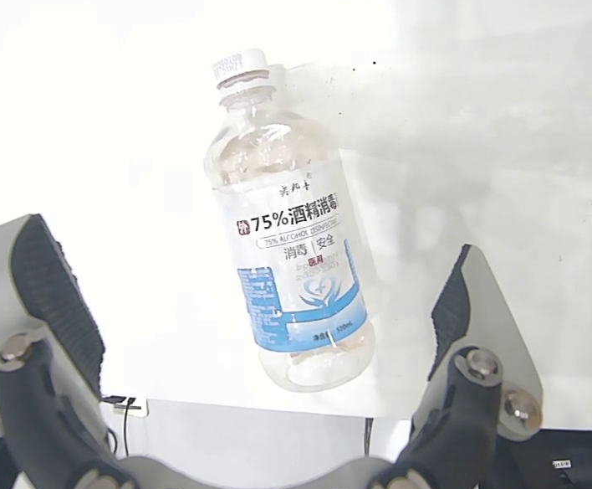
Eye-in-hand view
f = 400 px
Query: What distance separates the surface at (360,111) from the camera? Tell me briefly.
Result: 9.2 inches.
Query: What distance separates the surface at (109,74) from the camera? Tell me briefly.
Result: 9.6 inches.
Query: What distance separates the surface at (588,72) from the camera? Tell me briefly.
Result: 8.5 inches.
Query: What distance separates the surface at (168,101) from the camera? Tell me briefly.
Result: 9.6 inches.
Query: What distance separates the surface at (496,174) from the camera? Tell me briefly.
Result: 9.2 inches.
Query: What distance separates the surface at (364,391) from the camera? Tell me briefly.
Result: 11.0 inches.
